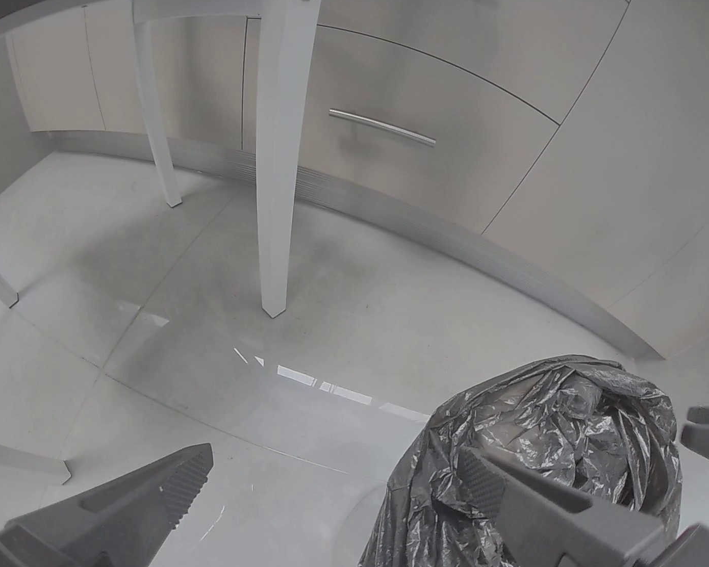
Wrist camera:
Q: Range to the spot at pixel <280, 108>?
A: About 16.1 centimeters.
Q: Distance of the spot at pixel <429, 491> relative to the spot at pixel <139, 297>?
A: About 43.6 centimeters.
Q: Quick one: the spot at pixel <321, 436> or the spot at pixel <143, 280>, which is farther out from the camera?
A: The spot at pixel <143, 280>.
